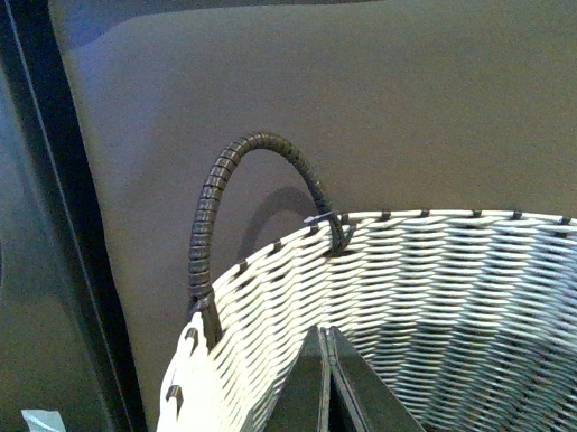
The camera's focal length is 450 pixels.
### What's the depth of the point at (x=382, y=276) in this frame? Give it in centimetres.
38.0

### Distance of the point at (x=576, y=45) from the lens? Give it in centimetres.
31.1

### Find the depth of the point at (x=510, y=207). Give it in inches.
14.5

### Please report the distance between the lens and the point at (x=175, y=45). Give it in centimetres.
30.9

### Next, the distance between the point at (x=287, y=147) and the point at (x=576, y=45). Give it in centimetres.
20.9

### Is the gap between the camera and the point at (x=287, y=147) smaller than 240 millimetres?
No

